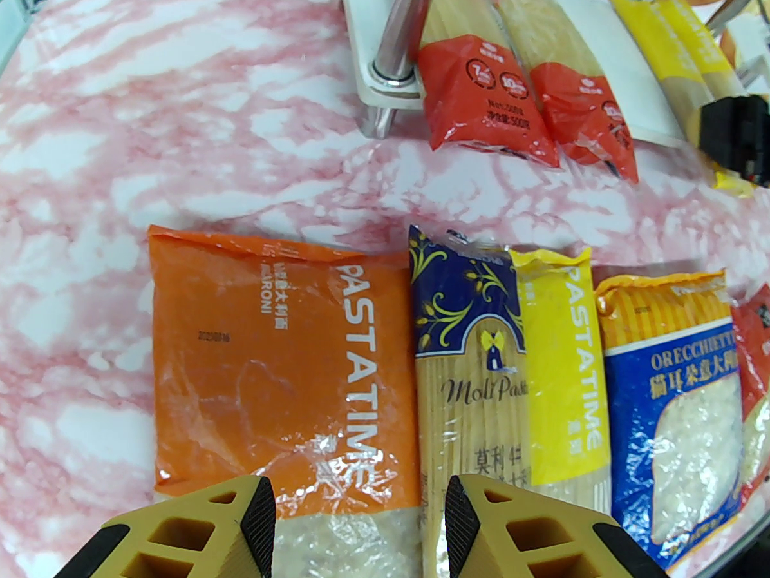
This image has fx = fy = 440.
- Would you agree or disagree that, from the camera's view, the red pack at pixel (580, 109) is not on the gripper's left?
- Agree
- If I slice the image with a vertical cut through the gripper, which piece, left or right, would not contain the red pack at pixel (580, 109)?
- Left
